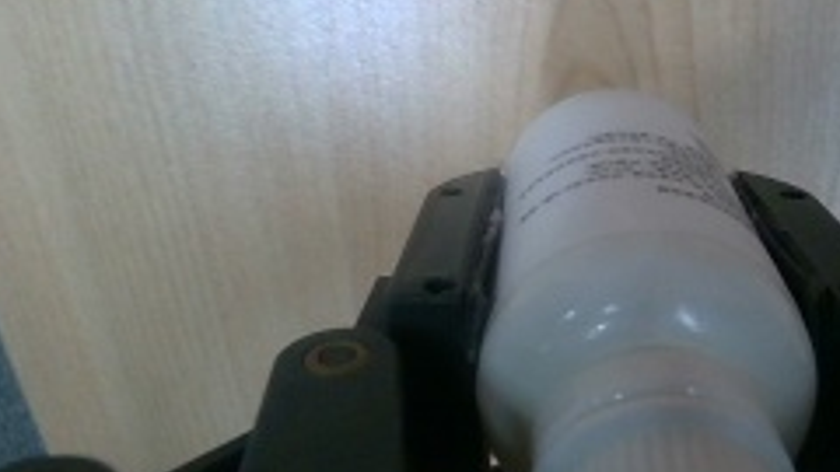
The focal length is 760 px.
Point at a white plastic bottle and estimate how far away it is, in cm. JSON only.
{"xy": [645, 372], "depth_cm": 6.5}
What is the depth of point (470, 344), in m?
0.076
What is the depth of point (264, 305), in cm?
15.4
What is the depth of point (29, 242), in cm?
15.0
